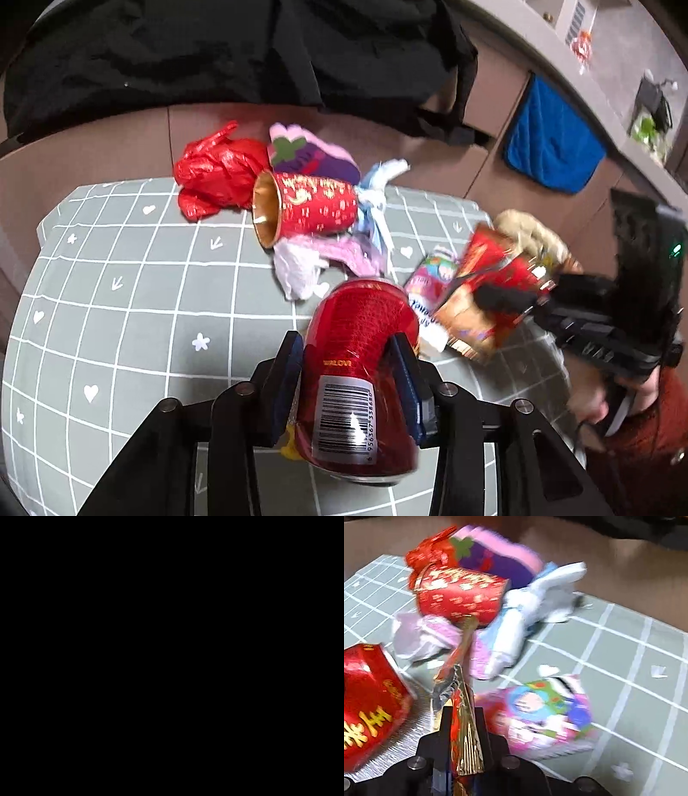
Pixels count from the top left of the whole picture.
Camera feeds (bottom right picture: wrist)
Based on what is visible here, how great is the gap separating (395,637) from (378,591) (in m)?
0.20

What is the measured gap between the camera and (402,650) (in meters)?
0.21

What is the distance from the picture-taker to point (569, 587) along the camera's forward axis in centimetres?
23.1

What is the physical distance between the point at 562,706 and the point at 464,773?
3.92 inches

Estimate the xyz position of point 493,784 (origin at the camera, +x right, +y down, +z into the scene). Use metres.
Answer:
(-0.006, 0.042, 0.074)

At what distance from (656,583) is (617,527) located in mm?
81

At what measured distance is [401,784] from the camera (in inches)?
2.40

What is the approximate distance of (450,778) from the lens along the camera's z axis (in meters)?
0.07

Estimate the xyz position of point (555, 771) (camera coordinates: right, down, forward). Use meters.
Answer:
(0.031, 0.079, 0.158)

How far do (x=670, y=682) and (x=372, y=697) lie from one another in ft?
0.80

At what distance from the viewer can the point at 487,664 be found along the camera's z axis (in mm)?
214

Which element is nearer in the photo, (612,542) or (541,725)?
(541,725)

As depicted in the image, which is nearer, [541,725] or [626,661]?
[541,725]

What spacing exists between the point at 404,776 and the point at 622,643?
22.1cm

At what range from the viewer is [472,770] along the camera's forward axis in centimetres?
7.4

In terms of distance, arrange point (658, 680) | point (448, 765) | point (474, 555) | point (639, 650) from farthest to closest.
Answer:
point (474, 555)
point (639, 650)
point (658, 680)
point (448, 765)

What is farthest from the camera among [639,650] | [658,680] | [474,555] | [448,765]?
[474,555]

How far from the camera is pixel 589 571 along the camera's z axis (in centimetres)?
26.6

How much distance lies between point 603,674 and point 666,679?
64 millimetres

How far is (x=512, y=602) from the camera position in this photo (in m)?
0.22

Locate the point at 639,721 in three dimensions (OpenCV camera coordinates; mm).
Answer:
(102, 51, 176)

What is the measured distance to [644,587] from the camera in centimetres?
23.9

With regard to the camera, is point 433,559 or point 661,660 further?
point 433,559
